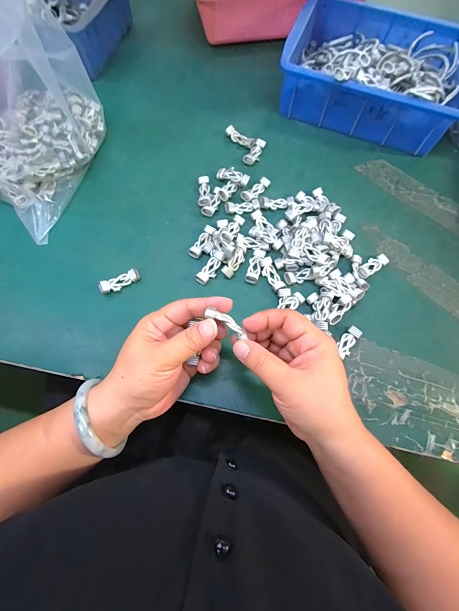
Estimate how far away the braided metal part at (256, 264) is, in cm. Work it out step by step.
Endpoints: (260, 249), (249, 283)
Physical size ≈ 4.3 cm
Apparent size = √((260 − 249)² + (283 − 249)²) = 36 px
Focal length ≈ 300 px
Depth = focal length × physical size ÷ apparent size = 300 × 4.3 ÷ 36 = 35.8 cm
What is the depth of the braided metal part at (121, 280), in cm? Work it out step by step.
Endpoints: (99, 290), (139, 274)
Physical size ≈ 4.9 cm
Apparent size = √((139 − 99)² + (290 − 274)²) = 43 px
Depth = focal length × physical size ÷ apparent size = 300 × 4.9 ÷ 43 = 34.2 cm
